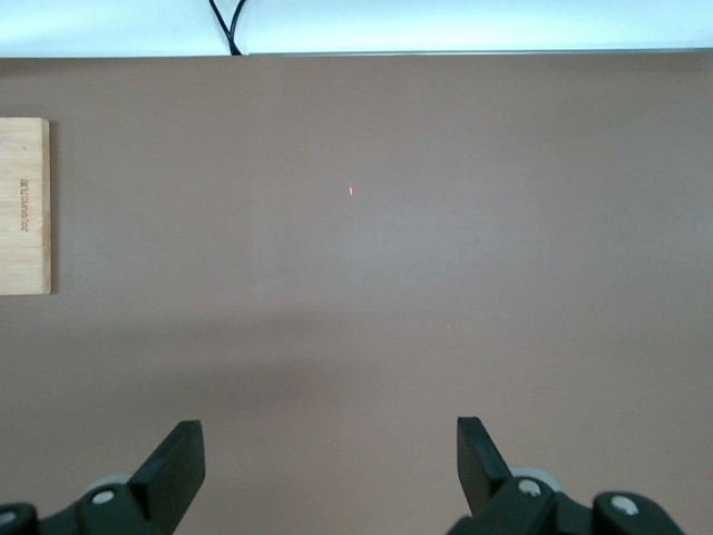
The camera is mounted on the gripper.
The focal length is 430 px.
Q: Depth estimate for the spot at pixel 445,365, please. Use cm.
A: 60.3 cm
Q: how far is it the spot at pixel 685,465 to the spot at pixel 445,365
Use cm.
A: 37.6 cm
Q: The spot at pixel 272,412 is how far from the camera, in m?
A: 0.597 m
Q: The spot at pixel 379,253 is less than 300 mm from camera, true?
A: Nope
